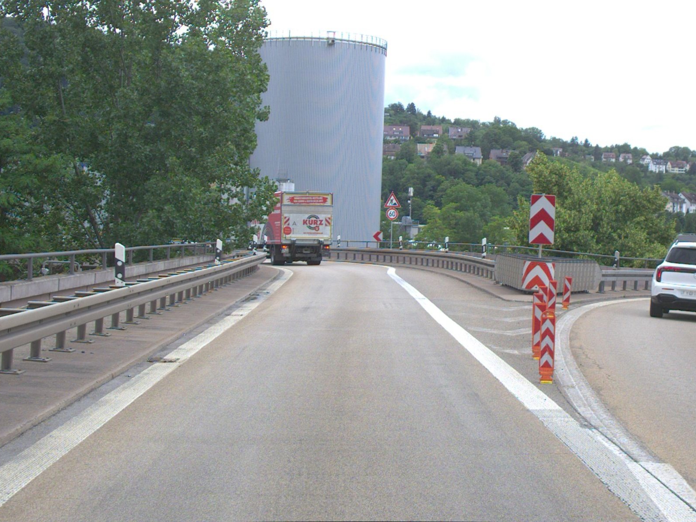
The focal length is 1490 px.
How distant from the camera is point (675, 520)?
8.11 m

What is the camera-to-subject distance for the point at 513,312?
97.4 ft

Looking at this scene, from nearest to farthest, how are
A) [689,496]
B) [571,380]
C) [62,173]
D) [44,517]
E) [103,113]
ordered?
1. [44,517]
2. [689,496]
3. [571,380]
4. [62,173]
5. [103,113]

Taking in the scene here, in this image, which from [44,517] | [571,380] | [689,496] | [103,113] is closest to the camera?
[44,517]

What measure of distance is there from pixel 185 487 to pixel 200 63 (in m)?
36.2

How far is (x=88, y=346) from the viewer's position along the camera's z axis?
17632mm

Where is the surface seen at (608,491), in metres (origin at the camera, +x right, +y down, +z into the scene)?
(1.56, 1.37, 8.90)

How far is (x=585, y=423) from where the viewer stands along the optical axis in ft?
39.8

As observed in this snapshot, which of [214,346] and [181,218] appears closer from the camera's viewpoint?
[214,346]

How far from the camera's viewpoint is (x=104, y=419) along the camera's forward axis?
11895 millimetres

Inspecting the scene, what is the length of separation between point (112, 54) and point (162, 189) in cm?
524

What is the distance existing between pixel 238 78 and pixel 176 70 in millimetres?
3299

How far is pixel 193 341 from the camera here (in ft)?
66.7

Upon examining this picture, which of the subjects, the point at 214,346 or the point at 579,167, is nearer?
the point at 214,346

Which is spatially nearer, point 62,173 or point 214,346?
point 214,346

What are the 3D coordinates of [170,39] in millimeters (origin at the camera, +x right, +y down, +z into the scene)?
(-5516, -6815, 46262)

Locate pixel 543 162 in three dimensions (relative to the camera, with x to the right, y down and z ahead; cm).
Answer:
(841, -420, 6407)

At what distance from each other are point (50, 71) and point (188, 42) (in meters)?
4.31

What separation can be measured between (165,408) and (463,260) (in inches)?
1728

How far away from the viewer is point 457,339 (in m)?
21.8

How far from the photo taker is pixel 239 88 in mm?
44667

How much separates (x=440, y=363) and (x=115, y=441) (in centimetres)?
757

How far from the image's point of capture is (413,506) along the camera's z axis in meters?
8.43
